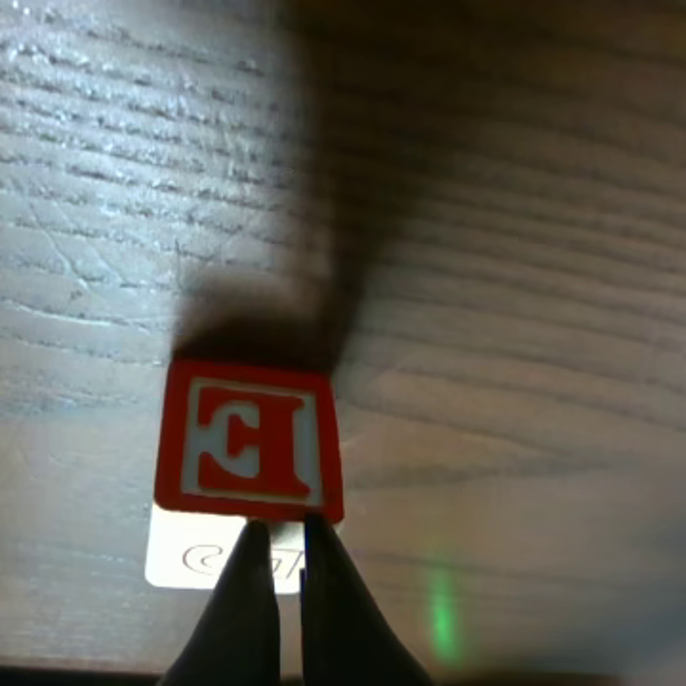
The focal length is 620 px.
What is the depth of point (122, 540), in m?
0.167
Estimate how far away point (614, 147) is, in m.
0.081
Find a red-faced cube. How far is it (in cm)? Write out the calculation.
Location: (250, 465)
Opposite edges: (160, 432), (339, 450)
Apparent size = √((339 - 160)² + (450 - 432)²) = 180 px
Physical size ≈ 2.9 cm
Depth = focal length · physical size / apparent size = 620 · 2.9 / 180 = 10.0 cm
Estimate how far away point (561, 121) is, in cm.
7.8
